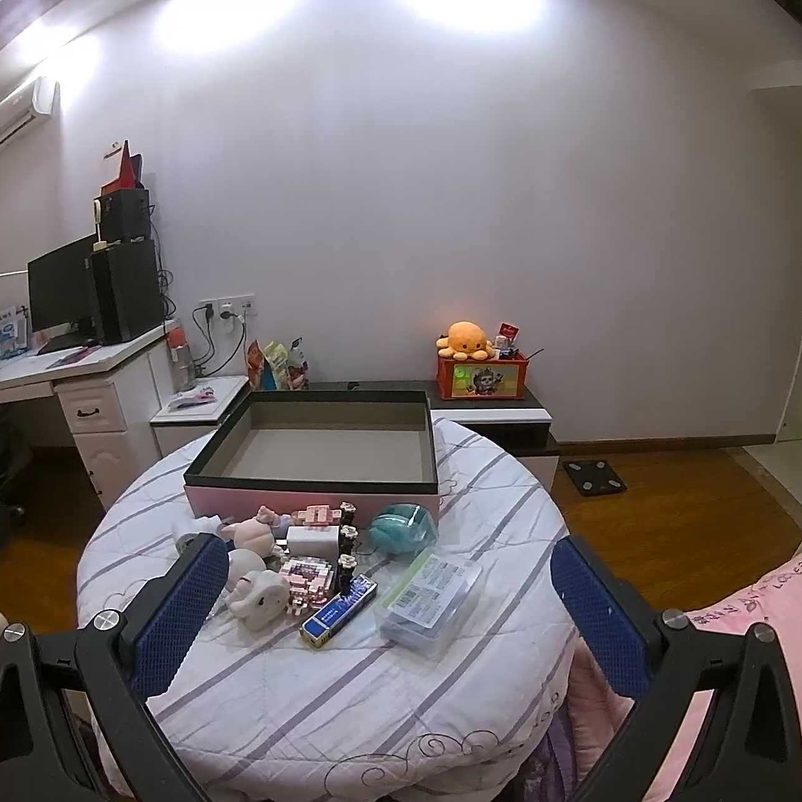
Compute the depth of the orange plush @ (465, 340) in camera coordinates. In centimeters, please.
Roughly 131.6cm.
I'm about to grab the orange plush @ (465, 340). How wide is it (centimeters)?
Roughly 18.9cm.
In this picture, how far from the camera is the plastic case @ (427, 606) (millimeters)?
Roughly 272mm.
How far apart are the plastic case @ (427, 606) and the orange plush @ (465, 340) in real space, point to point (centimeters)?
Roughly 116.3cm.
